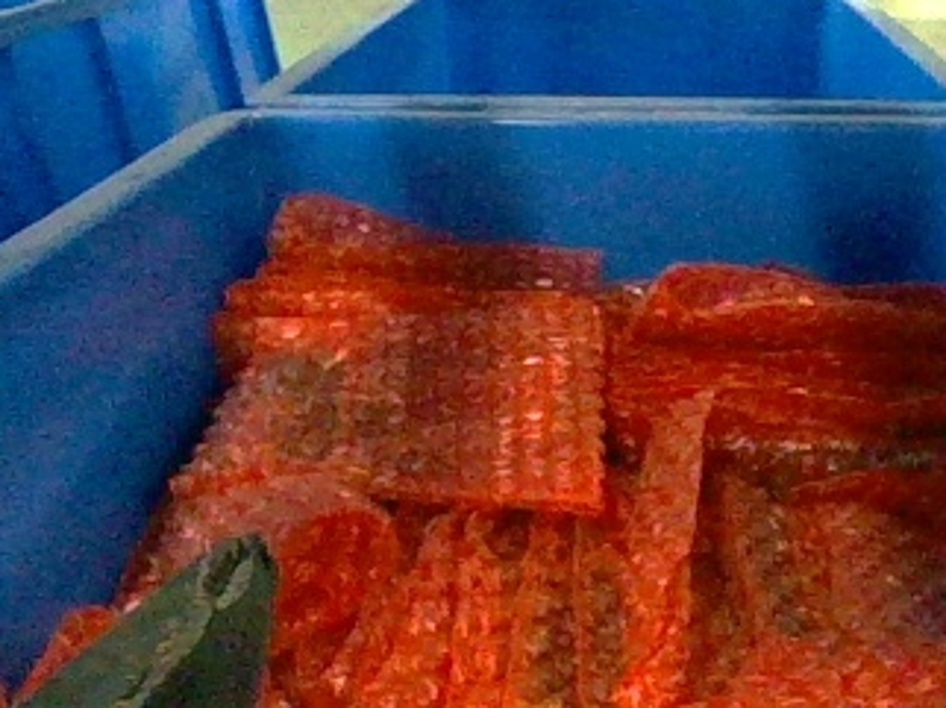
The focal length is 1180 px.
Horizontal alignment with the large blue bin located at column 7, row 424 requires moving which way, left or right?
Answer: Left
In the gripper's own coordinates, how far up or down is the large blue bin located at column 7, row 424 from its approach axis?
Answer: Down: 11.7 centimetres
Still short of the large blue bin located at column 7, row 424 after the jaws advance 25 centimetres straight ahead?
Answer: Nope
